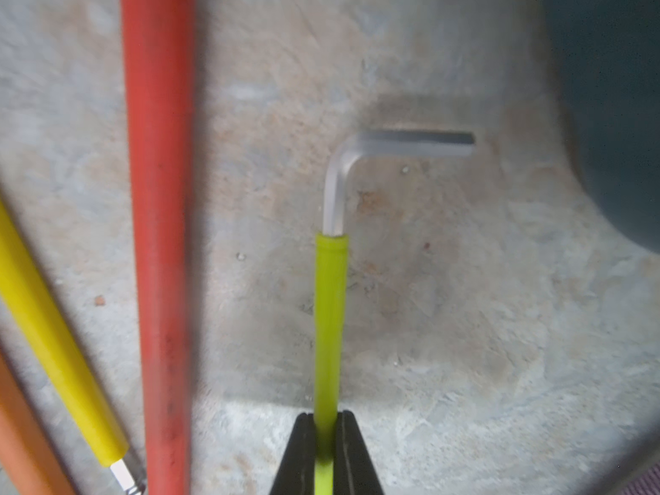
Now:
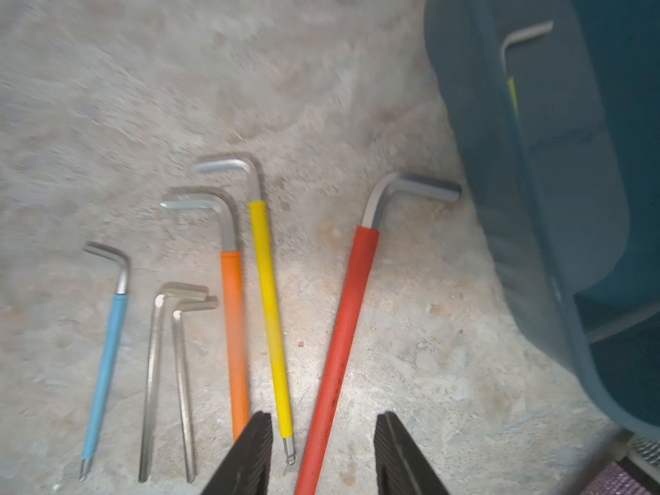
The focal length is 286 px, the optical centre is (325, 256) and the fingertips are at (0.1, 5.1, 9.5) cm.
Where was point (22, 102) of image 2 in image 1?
out of view
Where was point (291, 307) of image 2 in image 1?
[53, 226]
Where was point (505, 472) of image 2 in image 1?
[502, 469]
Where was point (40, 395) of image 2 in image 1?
out of view
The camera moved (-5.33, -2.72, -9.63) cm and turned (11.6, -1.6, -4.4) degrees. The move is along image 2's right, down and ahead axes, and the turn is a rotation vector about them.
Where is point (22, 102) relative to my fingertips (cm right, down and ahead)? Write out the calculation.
Same point in image 1: out of view, so can't triangulate
Estimated depth ≈ 16.4 cm
Right of the camera ≈ -17.4 cm
Down from the camera ≈ -8.3 cm
Offset = (right, down, depth) - fingertips = (-17.4, -8.3, 16.4) - (0.1, 5.1, 9.5) = (-17.5, -13.4, 6.9) cm
If I closed now, would that point be between the fingertips? no
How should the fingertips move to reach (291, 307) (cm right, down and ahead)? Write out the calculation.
Same point in image 1: (53, 226)
Lens distortion: small
Corrected for the turn = (53, 226) rotated by (-11.6, 1.6, 4.4) degrees = (71, 264)
Shift in x = 71 - 291 = -220 px
Pixels from centre = 71 - 325 = -254 px
Depth = (focal length * move right - pixels from centre * move ahead) / shift = (286 * (-5.33) - (-254) * (-9.63)) / (-220) = (-1524.38 - 2446.02) / (-220) = -3970.4 / (-220) = 18.0 cm
Right of the camera ≈ -2.1 cm
Down from the camera ≈ 3.0 cm
Offset = (right, down, depth) - fingertips = (-2.1, 3.0, 18.0) - (0.1, 5.1, 9.5) = (-2.2, -2.1, 8.5) cm
If I closed now, would that point be between the fingertips? no
